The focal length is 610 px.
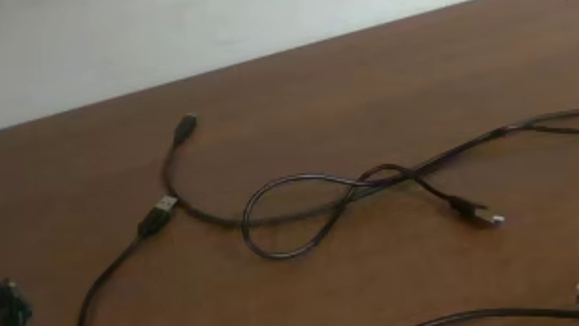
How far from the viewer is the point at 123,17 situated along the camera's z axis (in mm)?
593

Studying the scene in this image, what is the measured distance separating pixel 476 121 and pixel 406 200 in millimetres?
94

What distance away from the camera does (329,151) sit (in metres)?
0.449

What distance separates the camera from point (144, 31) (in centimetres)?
60.2

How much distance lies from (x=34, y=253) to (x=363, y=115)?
256mm

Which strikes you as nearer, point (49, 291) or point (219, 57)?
point (49, 291)

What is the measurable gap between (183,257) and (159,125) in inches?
7.43

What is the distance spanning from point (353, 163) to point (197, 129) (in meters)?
0.160

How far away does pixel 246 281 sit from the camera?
36.3 centimetres

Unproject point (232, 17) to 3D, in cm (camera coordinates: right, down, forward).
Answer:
(-5.5, -14.4, 60.1)

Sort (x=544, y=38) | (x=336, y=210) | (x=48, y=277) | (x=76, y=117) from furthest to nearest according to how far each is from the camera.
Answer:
(x=76, y=117) → (x=544, y=38) → (x=48, y=277) → (x=336, y=210)

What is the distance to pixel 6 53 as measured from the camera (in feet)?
1.980

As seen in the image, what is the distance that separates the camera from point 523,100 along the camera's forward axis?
0.435 m

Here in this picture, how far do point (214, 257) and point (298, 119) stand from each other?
154mm

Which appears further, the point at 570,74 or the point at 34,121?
the point at 34,121

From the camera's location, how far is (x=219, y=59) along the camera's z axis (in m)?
0.624

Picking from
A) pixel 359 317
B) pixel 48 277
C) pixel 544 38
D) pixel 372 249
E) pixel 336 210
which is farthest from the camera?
pixel 544 38

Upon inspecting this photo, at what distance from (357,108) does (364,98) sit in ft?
0.046

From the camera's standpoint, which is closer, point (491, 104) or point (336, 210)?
point (336, 210)

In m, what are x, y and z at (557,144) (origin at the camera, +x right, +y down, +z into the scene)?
(0.173, -0.012, 0.386)

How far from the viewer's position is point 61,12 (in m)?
0.585

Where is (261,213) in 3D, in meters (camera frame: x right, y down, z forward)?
(-0.018, 0.033, 0.412)

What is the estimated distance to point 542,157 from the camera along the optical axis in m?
0.380
